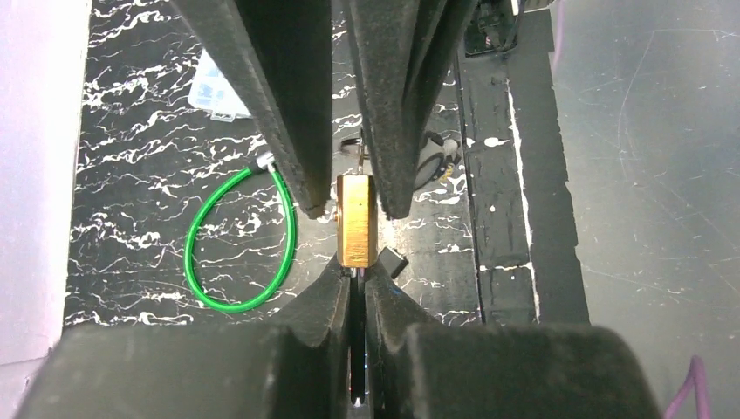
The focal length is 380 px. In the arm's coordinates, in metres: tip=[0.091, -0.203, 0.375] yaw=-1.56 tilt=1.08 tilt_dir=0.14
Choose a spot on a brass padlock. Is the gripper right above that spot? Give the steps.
Brass padlock: at (358, 223)
Going straight down, the gripper lands at: (429, 276)
Gap right in the picture ≈ 0.012 m (as if seen from straight overhead; perspective puts the point's pixel left of the landing spot)
Gap up in the picture ≈ 0.007 m
Picture right, in the arm's axes = (cos(yaw), sin(yaw)) = (cos(-1.56), sin(-1.56)) = (0.011, -1.000)
Picture up, in the arm's axes = (-sin(yaw), cos(yaw)) = (1.000, 0.011)
Move = gap right × picture right + gap up × picture up = 0.012 × (0.011, -1.000) + 0.007 × (1.000, 0.011) = (0.007, -0.012) m
New position = tip + move = (0.091, -0.203) + (0.007, -0.012) = (0.098, -0.215) m
Length of the move = √(0.007² + (-0.012)²) = 0.014 m
Lined up (within 0.02 m)? 0.014 < 0.02, so yes
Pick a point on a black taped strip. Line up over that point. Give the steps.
Black taped strip: at (506, 174)
Going straight down, the gripper lands at: (429, 276)
Gap right in the picture ≈ 0.105 m
Gap up in the picture ≈ 0.131 m
Picture right, in the arm's axes = (cos(yaw), sin(yaw)) = (cos(-1.56), sin(-1.56)) = (0.011, -1.000)
Picture up, in the arm's axes = (-sin(yaw), cos(yaw)) = (1.000, 0.011)
Move = gap right × picture right + gap up × picture up = 0.105 × (0.011, -1.000) + 0.131 × (1.000, 0.011) = (0.132, -0.104) m
New position = tip + move = (0.091, -0.203) + (0.132, -0.104) = (0.223, -0.307) m
Length of the move = √(0.132² + (-0.104)²) = 0.168 m
Already lined up (within 0.02 m)? 0.168 ≥ 0.02, so no
